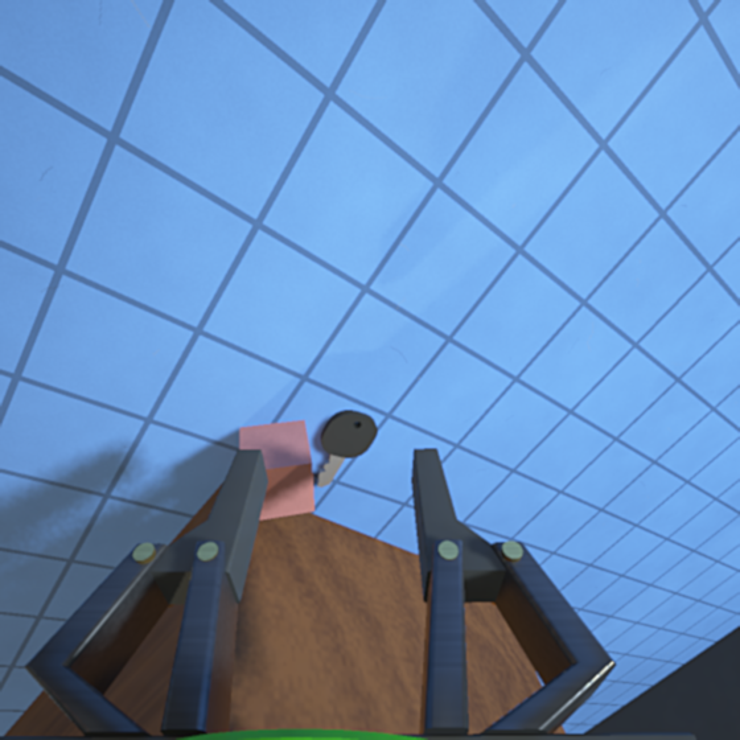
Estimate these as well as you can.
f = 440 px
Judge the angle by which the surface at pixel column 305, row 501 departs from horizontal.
0°.
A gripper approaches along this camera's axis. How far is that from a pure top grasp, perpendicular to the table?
34°.
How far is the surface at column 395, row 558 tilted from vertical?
0°.
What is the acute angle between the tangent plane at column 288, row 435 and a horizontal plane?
90°.
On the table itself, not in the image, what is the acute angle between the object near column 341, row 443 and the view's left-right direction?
61°.
